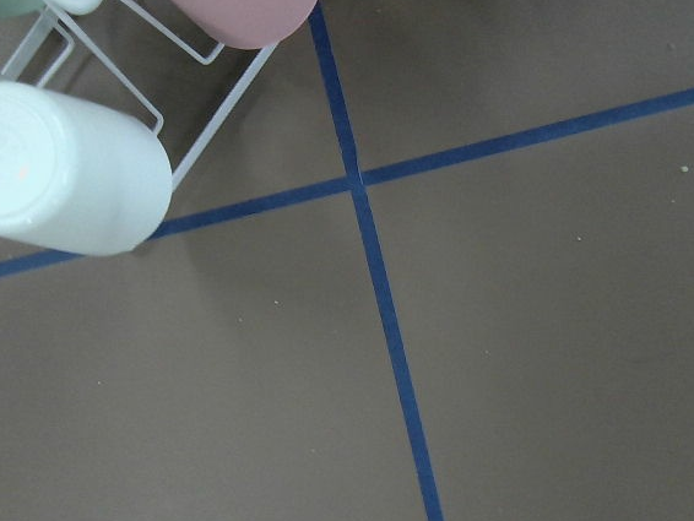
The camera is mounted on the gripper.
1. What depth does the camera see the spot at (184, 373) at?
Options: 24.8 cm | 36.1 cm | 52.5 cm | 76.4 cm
36.1 cm
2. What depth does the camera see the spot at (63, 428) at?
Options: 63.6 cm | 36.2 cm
36.2 cm
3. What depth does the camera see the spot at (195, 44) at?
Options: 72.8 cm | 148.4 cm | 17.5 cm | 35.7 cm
35.7 cm
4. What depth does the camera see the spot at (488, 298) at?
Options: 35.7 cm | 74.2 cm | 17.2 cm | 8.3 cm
35.7 cm
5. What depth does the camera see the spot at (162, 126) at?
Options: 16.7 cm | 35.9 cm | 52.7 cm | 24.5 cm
35.9 cm
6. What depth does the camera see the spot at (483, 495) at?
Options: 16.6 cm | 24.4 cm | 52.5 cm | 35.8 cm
35.8 cm
